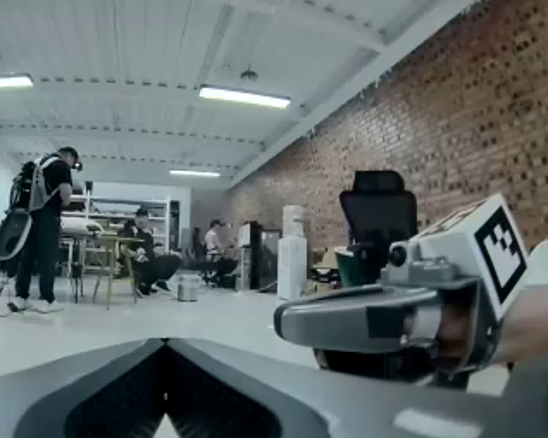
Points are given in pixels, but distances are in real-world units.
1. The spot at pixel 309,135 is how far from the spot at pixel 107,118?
3.38 meters.
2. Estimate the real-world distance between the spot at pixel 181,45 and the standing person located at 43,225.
2.48 meters.
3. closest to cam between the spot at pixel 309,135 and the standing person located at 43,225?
The standing person located at 43,225.
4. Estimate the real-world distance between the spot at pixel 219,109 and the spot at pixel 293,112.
1.20 meters.
